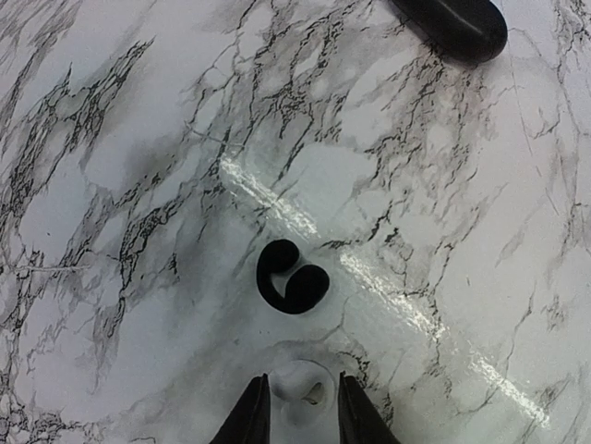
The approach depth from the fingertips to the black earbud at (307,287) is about two centimetres.
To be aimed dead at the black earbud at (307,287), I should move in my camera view up.
